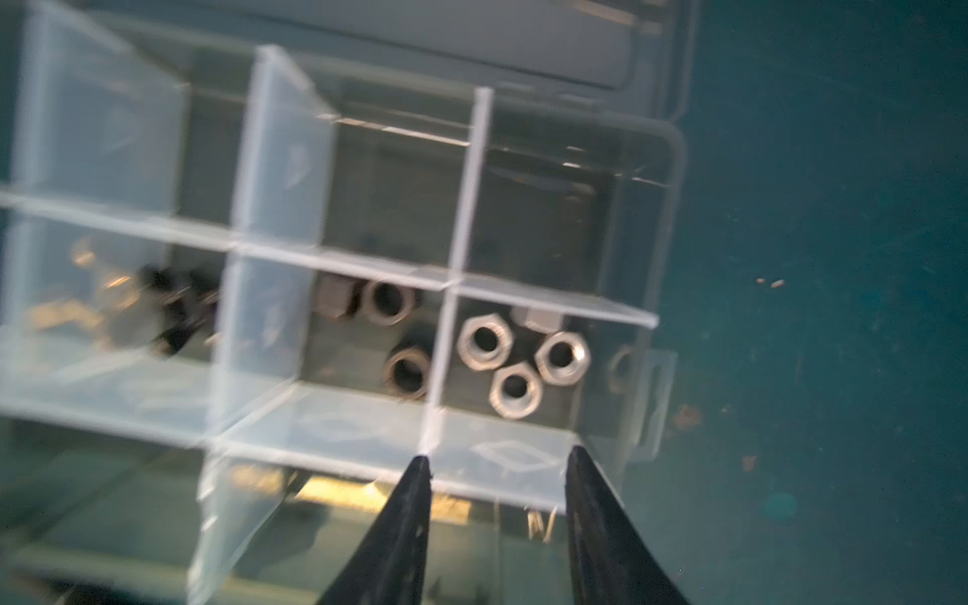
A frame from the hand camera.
Find the gripper-frame vertical offset from the pointing axis to the larger silver nut at <338, 295>.
21 mm up
For the larger silver nut at <338, 295>, what's the left/right correction for the gripper?
69 mm to the left
How far is the larger silver nut at <338, 295> beyond where the jaws currently end, along the gripper axis?
approx. 71 mm
